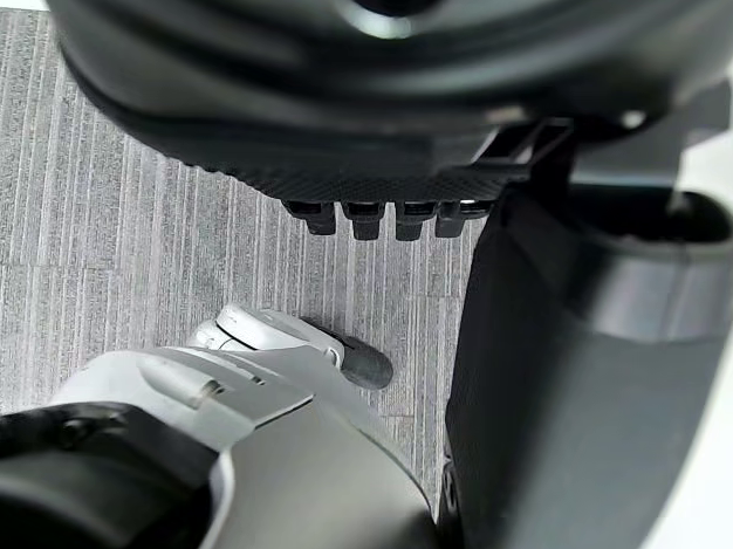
Prompt: distance camera the point at [21, 32]
Answer in cm.
Response: 56.2 centimetres

Prompt: Estimate how far from the lens the point at [218, 412] is. Answer in cm.
Response: 7.7 centimetres

Prompt: Measure how far the point at [110, 200] and the point at [218, 412] are from each other. Answer in cm.
Response: 60.9 centimetres

